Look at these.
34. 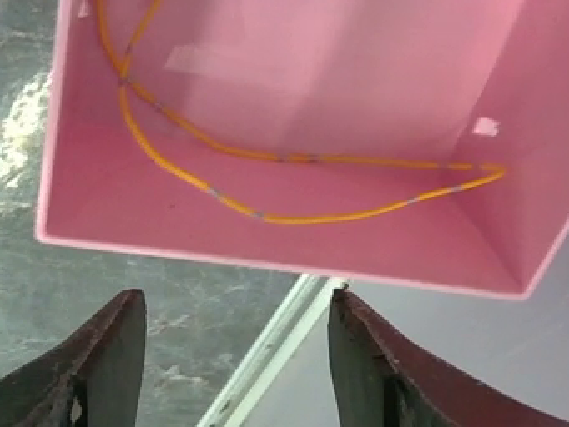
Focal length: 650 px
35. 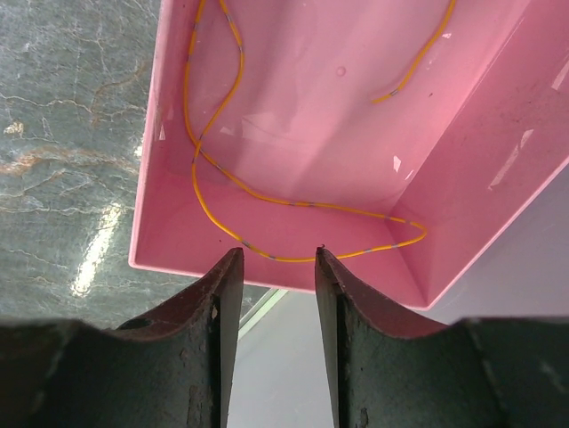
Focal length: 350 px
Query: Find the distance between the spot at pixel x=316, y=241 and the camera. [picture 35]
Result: Roughly 192mm
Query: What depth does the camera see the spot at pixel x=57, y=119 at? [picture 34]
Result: Roughly 149mm
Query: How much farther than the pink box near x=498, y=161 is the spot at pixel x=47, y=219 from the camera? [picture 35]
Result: Roughly 53mm
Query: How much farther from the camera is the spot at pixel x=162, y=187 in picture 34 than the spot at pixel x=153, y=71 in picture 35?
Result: 103mm
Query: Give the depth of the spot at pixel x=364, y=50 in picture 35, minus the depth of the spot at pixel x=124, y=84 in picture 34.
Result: -55mm
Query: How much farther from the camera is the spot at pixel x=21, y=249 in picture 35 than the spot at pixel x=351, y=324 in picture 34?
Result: 100mm
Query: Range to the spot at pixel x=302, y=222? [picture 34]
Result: Roughly 204mm
